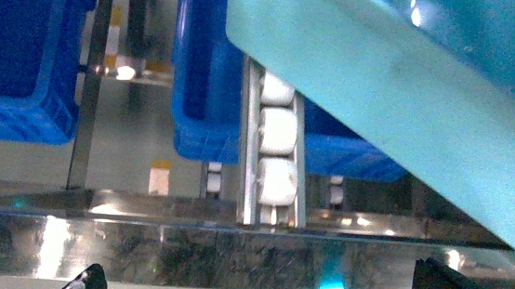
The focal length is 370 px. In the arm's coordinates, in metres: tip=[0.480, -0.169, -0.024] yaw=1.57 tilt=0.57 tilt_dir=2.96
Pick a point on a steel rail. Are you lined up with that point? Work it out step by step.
Steel rail: pixel (204, 243)
Going straight down, the gripper lands at: (222, 234)
Error right in the image ≈ -0.010 m
Error up in the image ≈ -0.005 m
Image right, in the arm's axes = (cos(yaw), sin(yaw)) = (cos(1.57), sin(1.57)) = (0.001, 1.000)
Image up, in the arm's axes = (-sin(yaw), cos(yaw)) = (-1.000, 0.001)
Move = error right · image right + error up · image up = -0.010 · (0.001, 1.000) + (-0.005) · (-1.000, 0.001) = (0.005, -0.010) m
Target = tip + move = (0.480, -0.169) + (0.005, -0.010) = (0.485, -0.179) m
Distance to move = √(0.005² + (-0.010)²) = 0.011 m
Lined up (within 0.02 m)? 0.011 < 0.02, so yes
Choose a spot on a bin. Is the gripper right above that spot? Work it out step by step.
Bin: pixel (390, 52)
Going straight down, the gripper lands at: (222, 234)
Error right in the image ≈ 0.075 m
Error up in the image ≈ 0.087 m
Image right, in the arm's axes = (cos(yaw), sin(yaw)) = (cos(1.57), sin(1.57)) = (0.001, 1.000)
Image up, in the arm's axes = (-sin(yaw), cos(yaw)) = (-1.000, 0.001)
Move = error right · image right + error up · image up = 0.075 · (0.001, 1.000) + 0.087 · (-1.000, 0.001) = (-0.087, 0.075) m
Target = tip + move = (0.480, -0.169) + (-0.087, 0.075) = (0.393, -0.094) m
Distance to move = √((-0.087)² + 0.075²) = 0.115 m
Lined up (within 0.02 m)? 0.115 ≥ 0.02, so no
